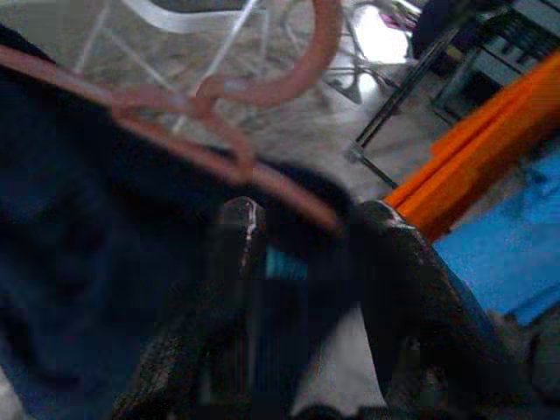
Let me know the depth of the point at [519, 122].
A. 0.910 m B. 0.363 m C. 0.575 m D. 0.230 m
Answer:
C
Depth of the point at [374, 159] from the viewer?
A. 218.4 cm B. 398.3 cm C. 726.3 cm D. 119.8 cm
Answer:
D
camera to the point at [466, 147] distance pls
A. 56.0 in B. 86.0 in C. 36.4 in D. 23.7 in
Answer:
D
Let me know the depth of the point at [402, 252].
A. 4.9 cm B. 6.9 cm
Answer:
B
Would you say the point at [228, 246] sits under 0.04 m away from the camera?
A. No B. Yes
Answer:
A
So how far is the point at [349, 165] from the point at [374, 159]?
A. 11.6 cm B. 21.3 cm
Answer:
A
